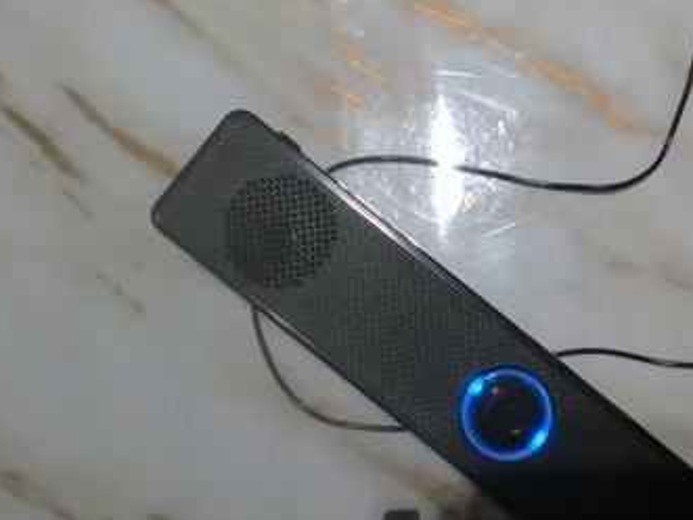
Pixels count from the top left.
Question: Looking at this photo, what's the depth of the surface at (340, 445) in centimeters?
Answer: 42.8 cm.

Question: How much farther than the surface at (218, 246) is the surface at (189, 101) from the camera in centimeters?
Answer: 6.6 cm.

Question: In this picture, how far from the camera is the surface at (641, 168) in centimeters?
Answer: 41.6 cm.

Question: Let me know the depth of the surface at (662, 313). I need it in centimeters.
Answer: 41.2 cm.

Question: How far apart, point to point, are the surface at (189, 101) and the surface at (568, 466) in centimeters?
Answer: 23.3 cm.

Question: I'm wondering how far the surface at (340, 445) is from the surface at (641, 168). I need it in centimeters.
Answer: 18.5 cm.

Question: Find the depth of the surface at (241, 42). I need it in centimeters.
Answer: 44.1 cm.

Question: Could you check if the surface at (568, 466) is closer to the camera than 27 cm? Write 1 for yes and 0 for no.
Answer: 0

